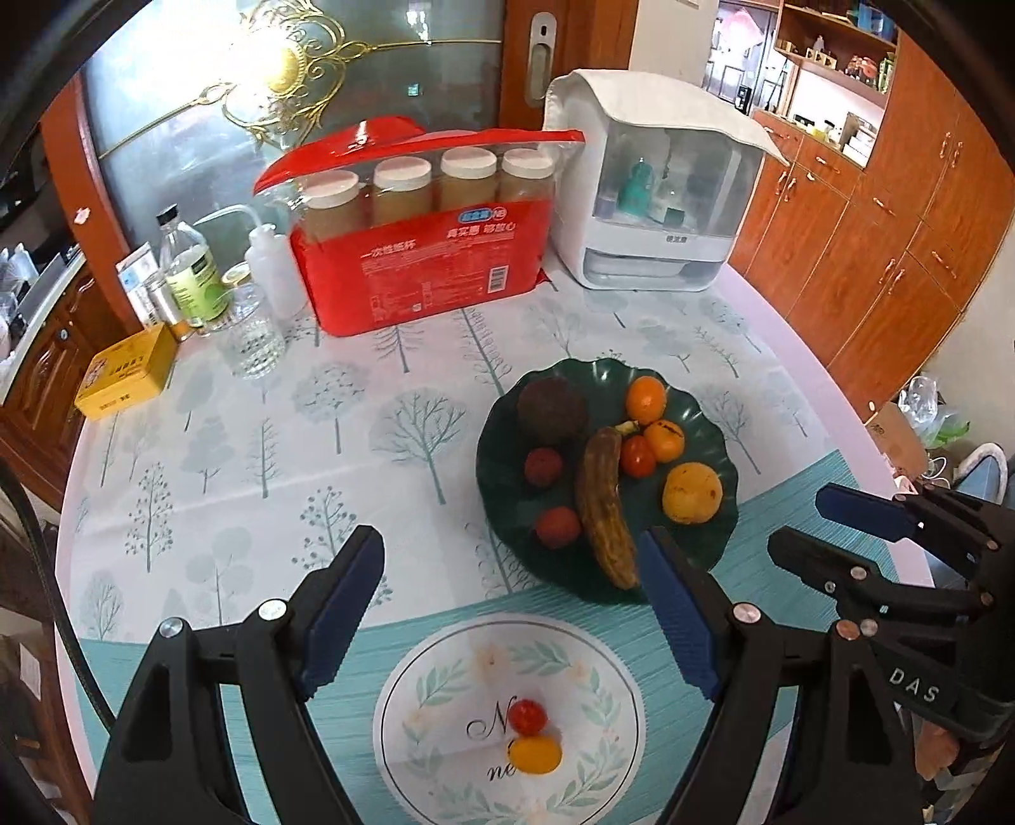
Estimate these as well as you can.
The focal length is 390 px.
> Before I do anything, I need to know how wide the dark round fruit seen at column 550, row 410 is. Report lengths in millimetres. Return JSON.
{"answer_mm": 60}
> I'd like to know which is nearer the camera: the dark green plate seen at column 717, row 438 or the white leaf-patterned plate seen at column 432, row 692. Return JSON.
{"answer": "white leaf-patterned plate"}
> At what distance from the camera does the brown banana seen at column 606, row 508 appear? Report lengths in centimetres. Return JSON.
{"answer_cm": 28.3}
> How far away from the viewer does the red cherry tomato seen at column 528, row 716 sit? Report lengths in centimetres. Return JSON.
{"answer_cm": 21.3}
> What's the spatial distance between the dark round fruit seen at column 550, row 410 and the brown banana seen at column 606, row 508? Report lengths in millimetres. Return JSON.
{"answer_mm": 91}
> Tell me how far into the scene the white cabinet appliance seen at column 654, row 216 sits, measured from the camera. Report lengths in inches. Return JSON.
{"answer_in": 16.3}
